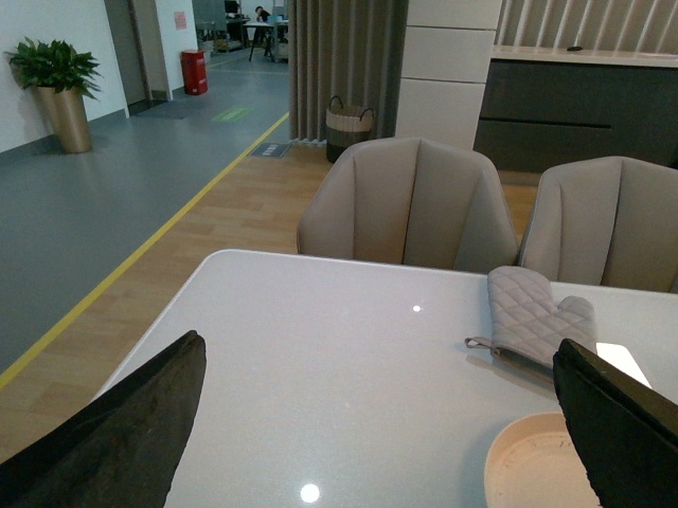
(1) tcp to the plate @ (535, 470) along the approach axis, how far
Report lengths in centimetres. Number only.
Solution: 18.8
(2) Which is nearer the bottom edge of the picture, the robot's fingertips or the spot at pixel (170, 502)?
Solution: The spot at pixel (170, 502).
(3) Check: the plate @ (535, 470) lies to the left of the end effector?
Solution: No.
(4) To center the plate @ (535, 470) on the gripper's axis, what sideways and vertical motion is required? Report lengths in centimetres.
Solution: 19.4 to the right; 33.4 down
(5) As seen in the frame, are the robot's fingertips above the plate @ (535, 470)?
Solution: Yes.
